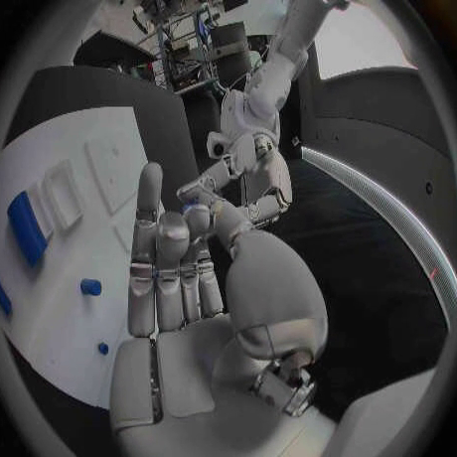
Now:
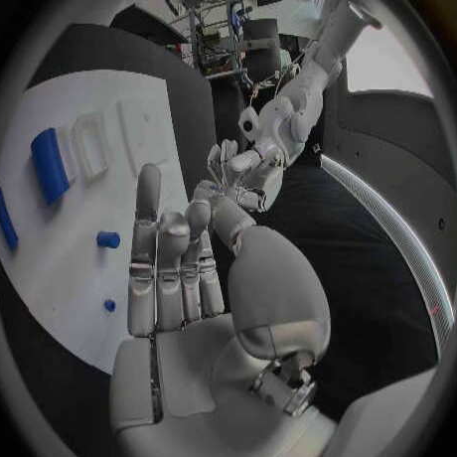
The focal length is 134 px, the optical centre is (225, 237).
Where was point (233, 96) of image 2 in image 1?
[209, 107]
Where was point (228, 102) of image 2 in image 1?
[202, 113]
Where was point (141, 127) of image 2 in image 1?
[111, 164]
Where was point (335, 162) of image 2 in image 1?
[315, 151]
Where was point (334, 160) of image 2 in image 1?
[314, 150]
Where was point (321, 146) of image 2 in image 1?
[300, 138]
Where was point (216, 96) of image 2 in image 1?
[190, 110]
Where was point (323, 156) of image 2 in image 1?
[303, 148]
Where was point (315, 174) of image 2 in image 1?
[297, 167]
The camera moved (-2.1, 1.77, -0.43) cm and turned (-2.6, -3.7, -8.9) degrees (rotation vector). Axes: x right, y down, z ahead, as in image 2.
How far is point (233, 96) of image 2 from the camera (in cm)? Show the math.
Match in image 1: (209, 107)
Lens distortion: small
Without the rotation = (209, 107) rotated by (2.6, 3.7, 8.9) degrees = (239, 94)
Parallax in x = 239 − 233 = 6 px, too small to triangulate
Depth ≈ 99.8 cm
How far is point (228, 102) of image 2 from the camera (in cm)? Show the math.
Match in image 1: (202, 113)
Lens distortion: too large to triangulate
Depth ≈ 103.3 cm
